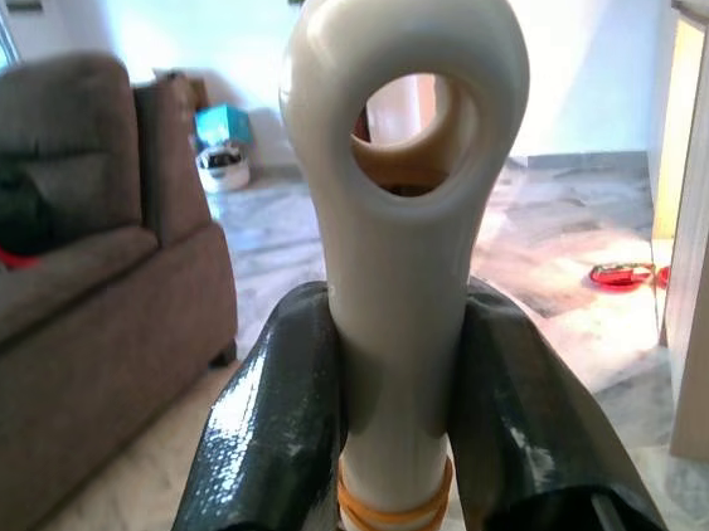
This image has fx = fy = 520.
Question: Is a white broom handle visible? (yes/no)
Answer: Yes

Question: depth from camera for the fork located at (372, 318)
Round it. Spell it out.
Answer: Not in this picture

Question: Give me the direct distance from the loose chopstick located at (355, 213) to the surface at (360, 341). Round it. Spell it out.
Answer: No loose chopstick visible

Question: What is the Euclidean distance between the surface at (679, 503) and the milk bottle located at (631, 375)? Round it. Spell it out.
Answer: No milk bottle in this image

